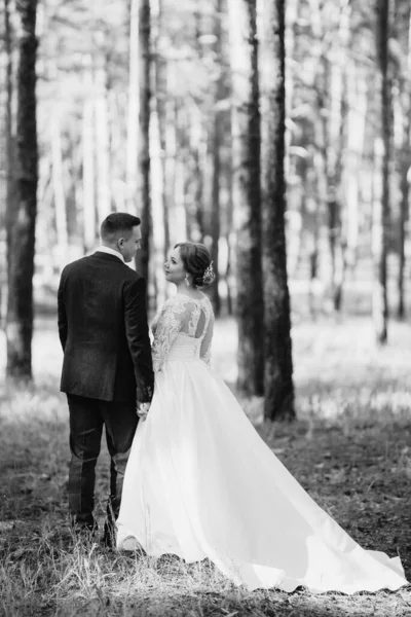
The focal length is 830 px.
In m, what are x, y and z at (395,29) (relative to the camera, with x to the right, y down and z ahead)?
(5.02, -7.39, 21.97)

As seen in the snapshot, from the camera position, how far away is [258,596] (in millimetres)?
4941

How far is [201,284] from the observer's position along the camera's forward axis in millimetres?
5930

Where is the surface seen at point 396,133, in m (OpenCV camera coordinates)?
(6.93, -6.37, 30.16)

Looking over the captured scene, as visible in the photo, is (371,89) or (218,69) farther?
(371,89)

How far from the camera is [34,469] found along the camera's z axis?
8.38 m

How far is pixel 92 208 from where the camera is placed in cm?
2684

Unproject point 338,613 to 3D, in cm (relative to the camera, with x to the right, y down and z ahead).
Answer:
(76, 175, 477)

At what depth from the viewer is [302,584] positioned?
5129 millimetres

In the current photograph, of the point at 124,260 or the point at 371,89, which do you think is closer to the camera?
the point at 124,260

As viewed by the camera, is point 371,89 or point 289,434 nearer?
point 289,434

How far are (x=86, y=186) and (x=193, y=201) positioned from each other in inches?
372

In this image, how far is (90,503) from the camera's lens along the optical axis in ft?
19.3

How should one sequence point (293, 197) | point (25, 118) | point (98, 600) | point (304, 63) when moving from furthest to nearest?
1. point (293, 197)
2. point (304, 63)
3. point (25, 118)
4. point (98, 600)

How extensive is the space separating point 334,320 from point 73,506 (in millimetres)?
22000

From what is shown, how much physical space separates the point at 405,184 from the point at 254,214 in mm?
18806

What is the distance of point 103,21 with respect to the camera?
19.1m

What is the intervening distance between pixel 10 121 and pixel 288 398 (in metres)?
10.2

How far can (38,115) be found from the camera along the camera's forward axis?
82.9 feet

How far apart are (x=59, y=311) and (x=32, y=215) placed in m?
7.37

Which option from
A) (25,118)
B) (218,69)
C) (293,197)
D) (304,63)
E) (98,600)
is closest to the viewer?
(98,600)

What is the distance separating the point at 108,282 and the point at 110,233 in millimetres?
343

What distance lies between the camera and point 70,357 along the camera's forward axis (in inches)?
228
